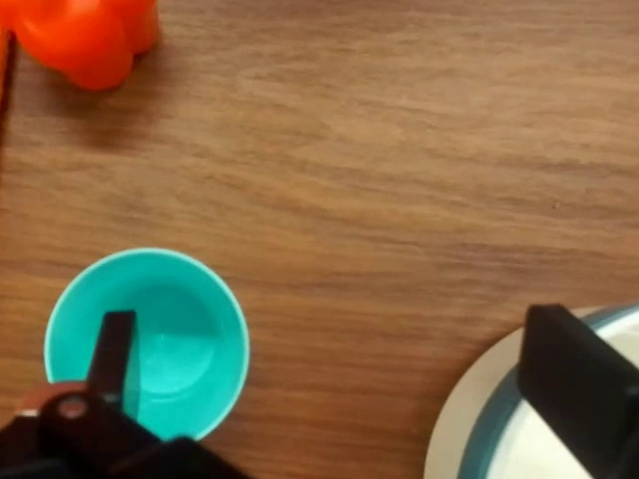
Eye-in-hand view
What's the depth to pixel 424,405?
9.8 in
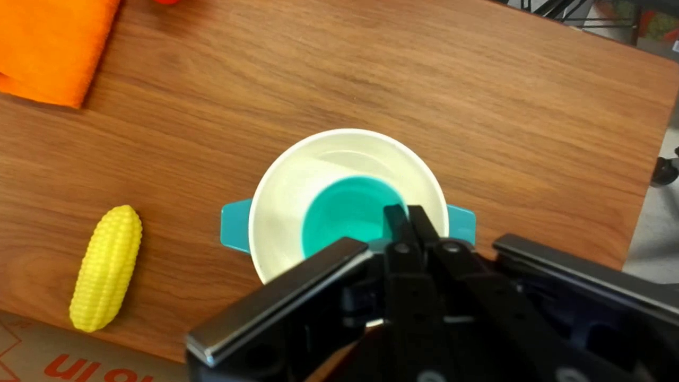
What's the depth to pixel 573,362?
2.9 in
